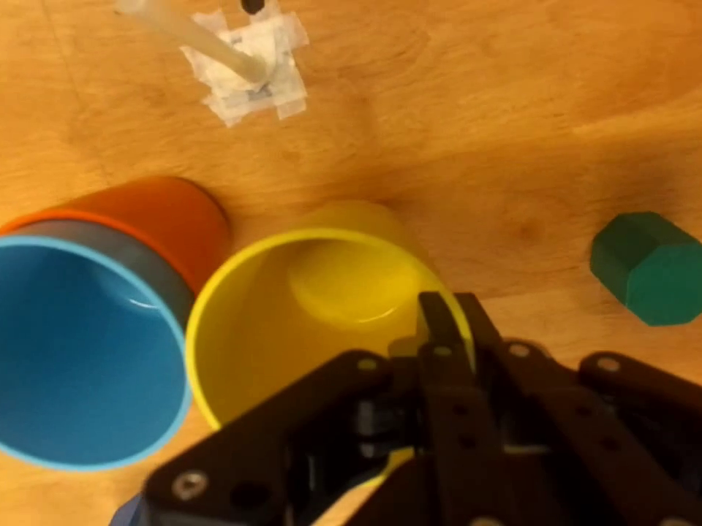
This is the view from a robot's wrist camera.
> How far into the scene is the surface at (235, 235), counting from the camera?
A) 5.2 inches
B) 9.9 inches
B
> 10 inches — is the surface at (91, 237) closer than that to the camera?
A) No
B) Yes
B
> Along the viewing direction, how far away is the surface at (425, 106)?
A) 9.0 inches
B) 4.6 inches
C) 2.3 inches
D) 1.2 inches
A
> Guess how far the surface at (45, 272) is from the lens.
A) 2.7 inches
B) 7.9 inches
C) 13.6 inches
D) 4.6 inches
B
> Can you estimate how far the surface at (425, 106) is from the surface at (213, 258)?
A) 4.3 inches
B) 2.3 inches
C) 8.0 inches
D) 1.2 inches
A
